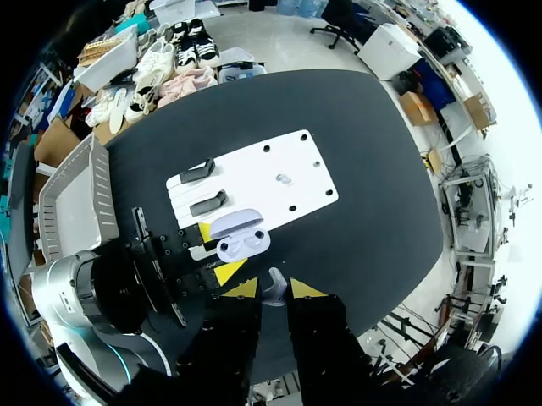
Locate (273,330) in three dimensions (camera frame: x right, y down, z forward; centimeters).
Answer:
(-0.2, 24.4, 31.0)

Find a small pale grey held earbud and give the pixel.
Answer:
(275,285)

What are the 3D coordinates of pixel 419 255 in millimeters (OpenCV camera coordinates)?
(426, 126, 388)

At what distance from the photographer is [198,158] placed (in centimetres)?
30.9

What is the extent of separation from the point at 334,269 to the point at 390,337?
1739 mm

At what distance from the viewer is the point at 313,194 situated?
0.331 meters

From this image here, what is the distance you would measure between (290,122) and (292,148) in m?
0.068

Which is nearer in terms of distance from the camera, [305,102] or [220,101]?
[220,101]

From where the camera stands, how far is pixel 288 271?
0.323 meters

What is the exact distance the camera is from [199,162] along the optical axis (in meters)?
0.309

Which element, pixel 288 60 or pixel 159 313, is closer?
pixel 159 313

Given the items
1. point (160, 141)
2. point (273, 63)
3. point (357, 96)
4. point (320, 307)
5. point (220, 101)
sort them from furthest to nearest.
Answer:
1. point (273, 63)
2. point (357, 96)
3. point (220, 101)
4. point (160, 141)
5. point (320, 307)

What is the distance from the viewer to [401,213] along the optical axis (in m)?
0.379

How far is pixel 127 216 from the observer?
0.277 meters

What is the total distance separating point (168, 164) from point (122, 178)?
0.409ft

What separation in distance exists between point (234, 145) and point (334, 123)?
9.26 inches

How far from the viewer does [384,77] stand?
52.22 inches

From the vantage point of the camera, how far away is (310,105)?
355 mm
